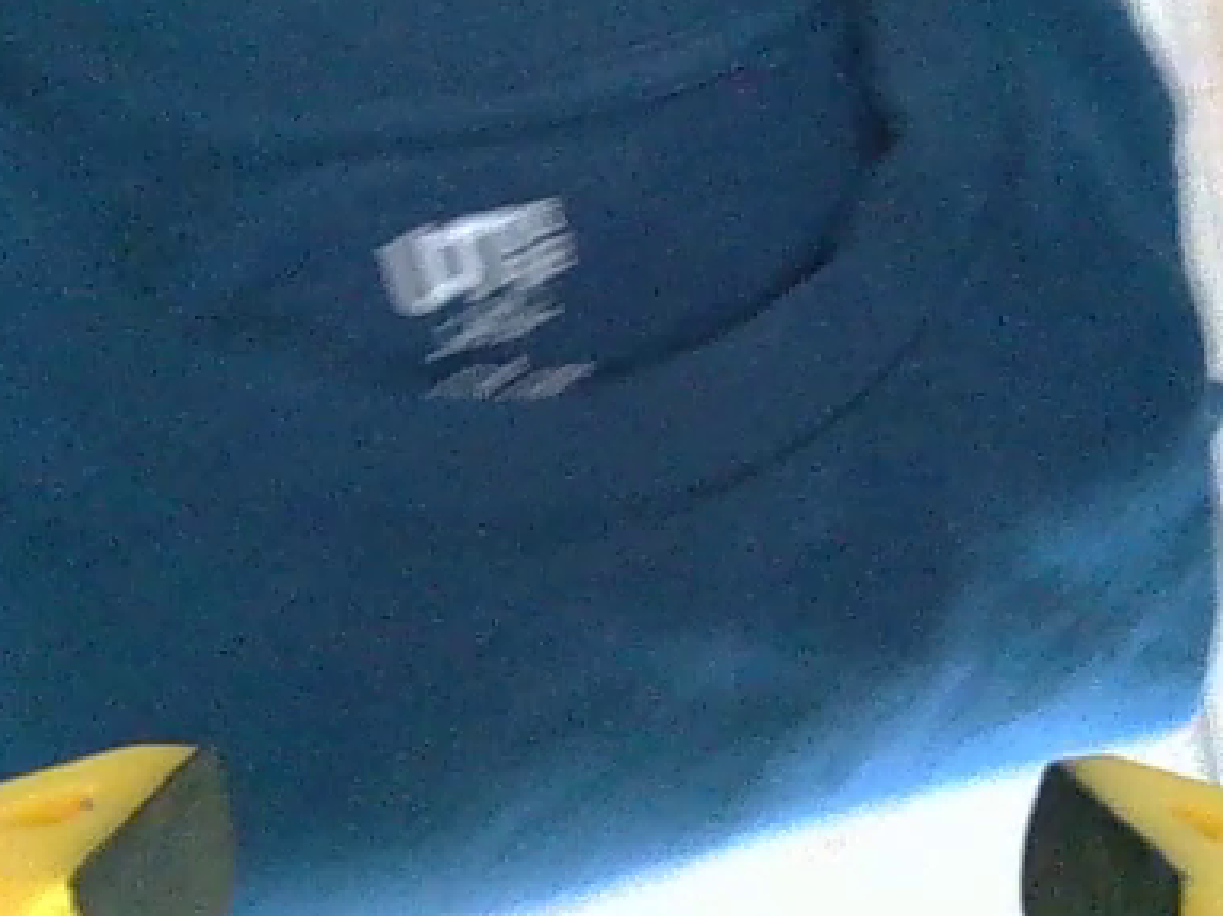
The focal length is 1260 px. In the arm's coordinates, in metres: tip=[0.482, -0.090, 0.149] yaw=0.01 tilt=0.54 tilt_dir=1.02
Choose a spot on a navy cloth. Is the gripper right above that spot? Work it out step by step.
Navy cloth: pixel (576, 387)
Where the gripper would land: (438, 589)
Gap right in the picture ≈ 0.022 m
Gap up in the picture ≈ 0.029 m
Picture right, in the arm's axes = (cos(yaw), sin(yaw)) = (cos(0.01), sin(0.01)) = (1.000, 0.010)
Picture up, in the arm's axes = (-sin(yaw), cos(yaw)) = (-0.010, 1.000)
Move = gap right * picture right + gap up * picture up = 0.022 * (1.000, 0.010) + 0.029 * (-0.010, 1.000) = (0.022, 0.029) m
Goal = tip + move = (0.482, -0.090) + (0.022, 0.029) = (0.504, -0.061) m
Length of the move = sqrt(0.022^2 + 0.029^2) = 0.036 m
Lined up (within 0.02 m)? 0.036 >= 0.02, so no
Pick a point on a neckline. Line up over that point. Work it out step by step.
Neckline: pixel (158, 20)
Where the gripper would land: (438, 589)
Gap right in the picture ≈ -0.038 m
Gap up in the picture ≈ 0.080 m
Picture right, in the arm's axes = (cos(yaw), sin(yaw)) = (cos(0.01), sin(0.01)) = (1.000, 0.010)
Picture up, in the arm's axes = (-sin(yaw), cos(yaw)) = (-0.010, 1.000)
Move = gap right * picture right + gap up * picture up = -0.038 * (1.000, 0.010) + 0.080 * (-0.010, 1.000) = (-0.039, 0.080) m
Goal = tip + move = (0.482, -0.090) + (-0.039, 0.080) = (0.443, -0.010) m
Length of the move = sqrt((-0.039)^2 + 0.080^2) = 0.089 m
Lined up already (within 0.02 m)? 0.089 >= 0.02, so no
